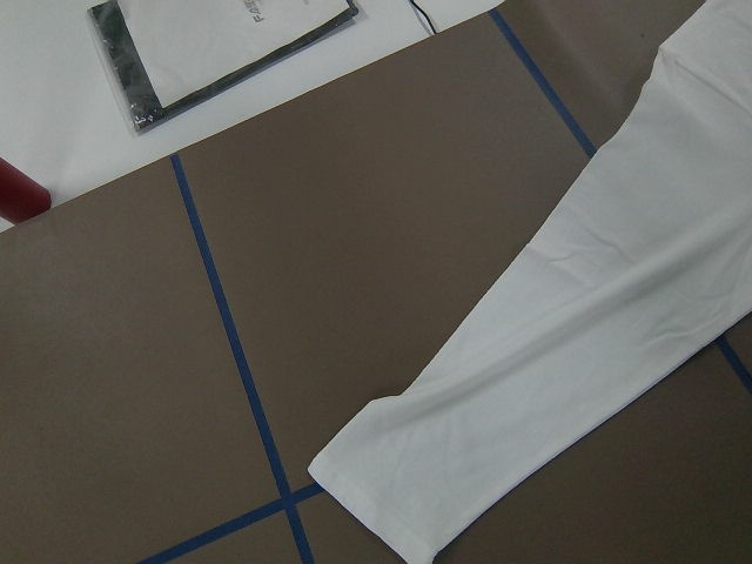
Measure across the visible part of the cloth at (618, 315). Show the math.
Physical size: about 16.7 cm
Endpoints: (531, 241), (677, 365)
Size in pixels = sqrt((677 - 531)^2 + (365 - 241)^2) = 192 px
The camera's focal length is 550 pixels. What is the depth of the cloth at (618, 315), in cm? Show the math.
Distance from the camera = focal length * physical size / size in pixels = 550 * 16.7 / 192 = 47.8 cm
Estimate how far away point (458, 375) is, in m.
0.495
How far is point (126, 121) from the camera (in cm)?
79.0
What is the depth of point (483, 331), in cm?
50.5
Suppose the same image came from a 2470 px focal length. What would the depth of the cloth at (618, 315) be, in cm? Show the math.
Distance from the camera = focal length * physical size / size in pixels = 2470 * 16.7 / 192 = 214.8 cm
